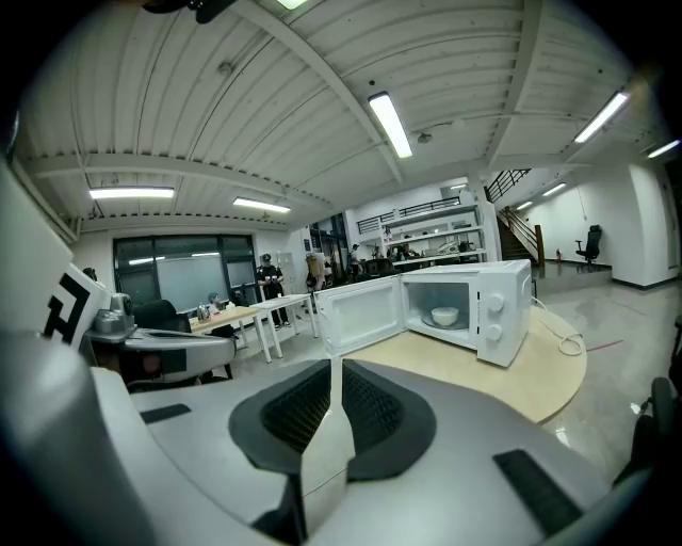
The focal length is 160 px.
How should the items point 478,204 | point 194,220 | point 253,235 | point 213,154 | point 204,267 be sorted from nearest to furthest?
point 213,154 < point 478,204 < point 194,220 < point 204,267 < point 253,235

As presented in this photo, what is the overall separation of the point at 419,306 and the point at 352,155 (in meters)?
2.670

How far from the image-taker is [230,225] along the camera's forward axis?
3581mm

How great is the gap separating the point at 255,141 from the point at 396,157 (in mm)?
2348

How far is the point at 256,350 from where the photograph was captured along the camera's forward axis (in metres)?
2.458

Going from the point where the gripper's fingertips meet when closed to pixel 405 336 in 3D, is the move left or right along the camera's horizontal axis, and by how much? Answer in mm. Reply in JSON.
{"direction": "right", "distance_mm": 294}

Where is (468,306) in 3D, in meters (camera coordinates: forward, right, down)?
(0.608, 0.589, 0.121)

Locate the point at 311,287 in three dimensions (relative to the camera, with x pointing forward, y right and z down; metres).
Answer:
(5.459, -0.890, 0.260)

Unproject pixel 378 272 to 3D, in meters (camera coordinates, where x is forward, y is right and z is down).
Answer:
(1.544, 0.400, -0.071)

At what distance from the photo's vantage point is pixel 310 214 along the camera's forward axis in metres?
4.593

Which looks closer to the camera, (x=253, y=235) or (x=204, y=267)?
(x=204, y=267)

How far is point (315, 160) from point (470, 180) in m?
3.087

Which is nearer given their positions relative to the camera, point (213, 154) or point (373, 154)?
point (213, 154)

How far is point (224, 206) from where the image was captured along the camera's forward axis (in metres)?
2.950

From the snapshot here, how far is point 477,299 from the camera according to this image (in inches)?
14.43

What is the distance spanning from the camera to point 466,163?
238.7 cm

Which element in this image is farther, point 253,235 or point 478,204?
point 253,235

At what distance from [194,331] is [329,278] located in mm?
4959

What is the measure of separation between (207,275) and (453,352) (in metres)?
4.679

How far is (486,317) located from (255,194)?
379.6 centimetres

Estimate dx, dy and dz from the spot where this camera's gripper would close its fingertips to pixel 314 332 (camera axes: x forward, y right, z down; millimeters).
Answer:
(2553, -381, 837)

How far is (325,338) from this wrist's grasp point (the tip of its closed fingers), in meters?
0.481

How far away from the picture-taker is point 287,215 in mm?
4336

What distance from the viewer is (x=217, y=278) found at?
3.613 m

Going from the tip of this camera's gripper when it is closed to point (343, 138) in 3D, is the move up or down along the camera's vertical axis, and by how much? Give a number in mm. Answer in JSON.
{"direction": "up", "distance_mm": 2060}

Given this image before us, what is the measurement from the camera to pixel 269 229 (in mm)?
4525

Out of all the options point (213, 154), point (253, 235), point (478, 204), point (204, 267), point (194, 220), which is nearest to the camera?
point (213, 154)
